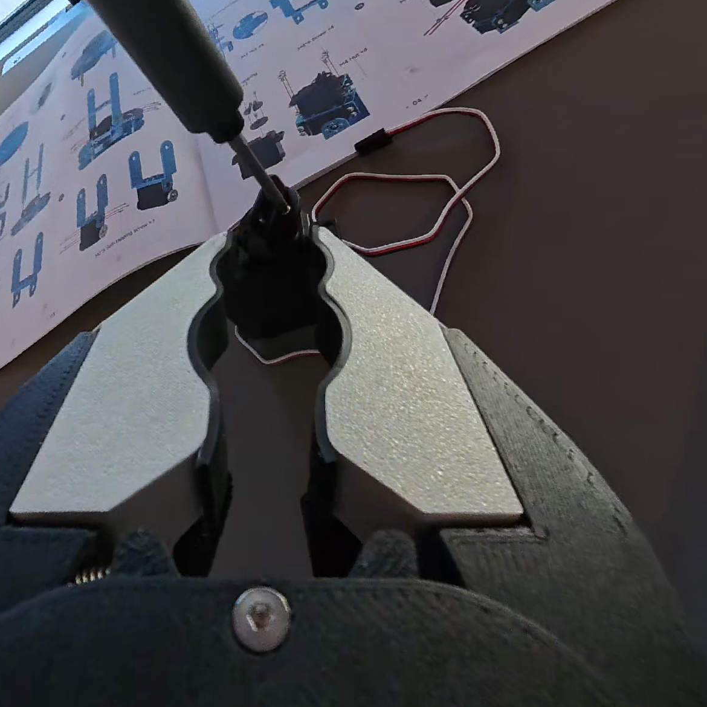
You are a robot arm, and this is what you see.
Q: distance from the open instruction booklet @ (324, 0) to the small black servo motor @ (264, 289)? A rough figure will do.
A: 203 mm
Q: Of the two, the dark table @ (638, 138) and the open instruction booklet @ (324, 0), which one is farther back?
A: The open instruction booklet
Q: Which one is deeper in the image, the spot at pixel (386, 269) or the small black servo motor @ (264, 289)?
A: The spot at pixel (386, 269)
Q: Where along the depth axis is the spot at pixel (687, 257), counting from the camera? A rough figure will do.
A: 148 mm
